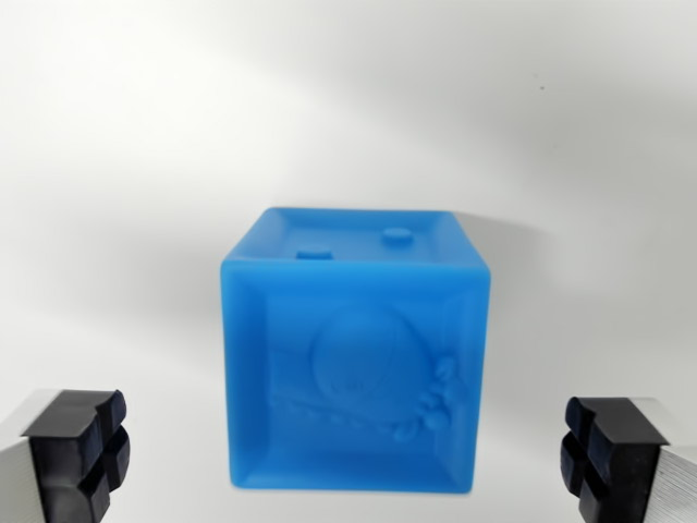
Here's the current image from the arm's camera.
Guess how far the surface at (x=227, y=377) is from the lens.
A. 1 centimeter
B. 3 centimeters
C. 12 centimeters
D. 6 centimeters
C
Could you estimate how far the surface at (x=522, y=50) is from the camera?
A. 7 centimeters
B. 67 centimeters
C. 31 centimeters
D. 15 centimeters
D
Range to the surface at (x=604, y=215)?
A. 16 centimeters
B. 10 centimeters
A
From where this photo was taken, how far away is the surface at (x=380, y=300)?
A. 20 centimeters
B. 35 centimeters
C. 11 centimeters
C
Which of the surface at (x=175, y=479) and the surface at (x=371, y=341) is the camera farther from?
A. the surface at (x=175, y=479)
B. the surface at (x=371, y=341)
A
